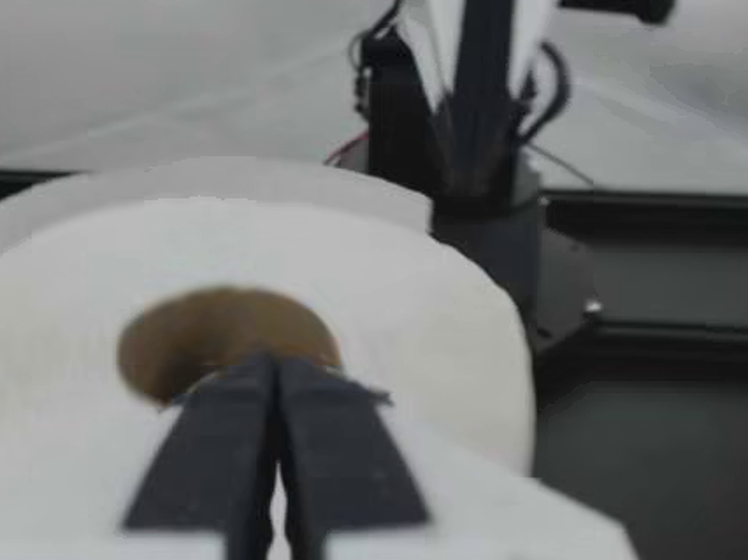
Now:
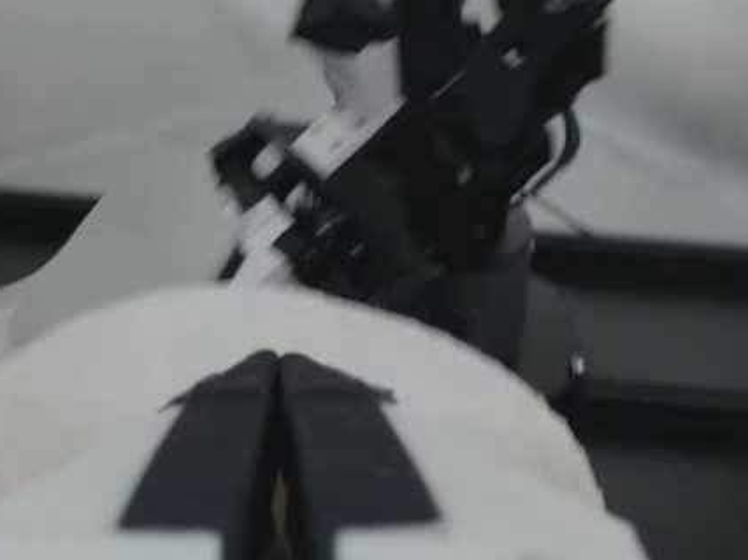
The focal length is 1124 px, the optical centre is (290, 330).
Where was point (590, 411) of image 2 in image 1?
[606, 346]
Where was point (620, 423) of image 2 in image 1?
[632, 359]
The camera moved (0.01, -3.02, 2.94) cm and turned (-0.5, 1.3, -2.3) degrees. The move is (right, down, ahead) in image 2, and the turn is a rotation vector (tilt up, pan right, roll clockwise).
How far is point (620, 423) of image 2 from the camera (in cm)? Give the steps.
In image 1: (632, 359)
Lens distortion: small
Corrected for the turn = (632, 359) rotated by (0.5, -1.3, 2.3) degrees = (603, 362)
Shift in y = 362 − 423 = -61 px
Pixels from centre = 362 − 330 = 32 px
Depth = (focal length × move down − pixels from centre × move ahead) / shift = (1124 × (-3.02) − 32 × 2.94) / (-61) = (-3394.48 − 94.08) / (-61) = -3488.56 / (-61) = 57.2 cm
